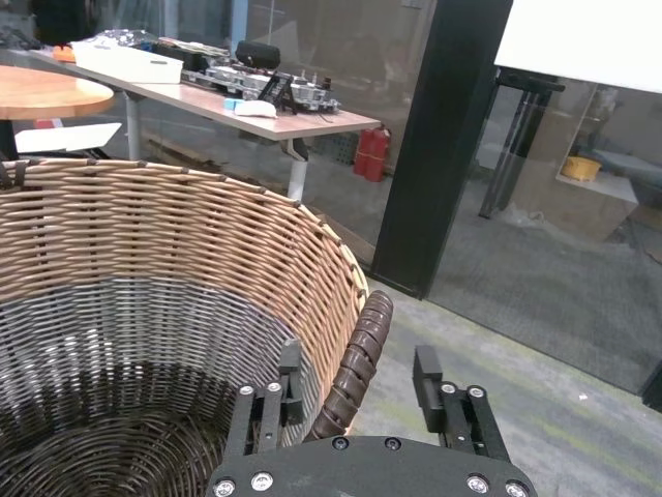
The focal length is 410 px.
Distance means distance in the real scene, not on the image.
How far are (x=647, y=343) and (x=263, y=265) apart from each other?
1.680 metres

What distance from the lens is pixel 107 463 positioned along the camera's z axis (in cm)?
41.2

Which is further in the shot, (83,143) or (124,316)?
(83,143)

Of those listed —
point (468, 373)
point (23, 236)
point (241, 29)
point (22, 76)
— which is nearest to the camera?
point (23, 236)

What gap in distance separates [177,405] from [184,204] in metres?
0.235

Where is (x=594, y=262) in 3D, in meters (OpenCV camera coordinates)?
(0.993, 0.044, 1.525)

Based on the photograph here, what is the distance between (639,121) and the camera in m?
1.315

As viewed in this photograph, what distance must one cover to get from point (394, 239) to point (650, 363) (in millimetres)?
1084

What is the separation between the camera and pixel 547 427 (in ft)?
4.367

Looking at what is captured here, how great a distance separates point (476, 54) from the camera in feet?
4.809

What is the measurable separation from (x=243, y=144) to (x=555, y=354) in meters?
2.011

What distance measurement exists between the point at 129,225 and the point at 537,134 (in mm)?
1491

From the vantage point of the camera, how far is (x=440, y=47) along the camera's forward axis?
4.983ft

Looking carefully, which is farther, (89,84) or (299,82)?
(299,82)

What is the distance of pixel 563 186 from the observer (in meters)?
1.497

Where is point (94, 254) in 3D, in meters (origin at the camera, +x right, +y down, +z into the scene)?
(-0.228, 0.003, 0.390)

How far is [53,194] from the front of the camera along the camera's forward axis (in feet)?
1.157

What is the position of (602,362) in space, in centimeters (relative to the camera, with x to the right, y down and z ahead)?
(107.8, 44.5, 160.4)

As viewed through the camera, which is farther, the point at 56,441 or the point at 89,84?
the point at 89,84

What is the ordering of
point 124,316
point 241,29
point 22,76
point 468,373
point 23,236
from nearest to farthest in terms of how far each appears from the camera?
1. point 23,236
2. point 124,316
3. point 22,76
4. point 468,373
5. point 241,29

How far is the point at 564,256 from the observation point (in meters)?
1.575

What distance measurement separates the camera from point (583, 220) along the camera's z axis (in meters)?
1.499

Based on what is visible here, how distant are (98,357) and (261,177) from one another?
86.01 inches
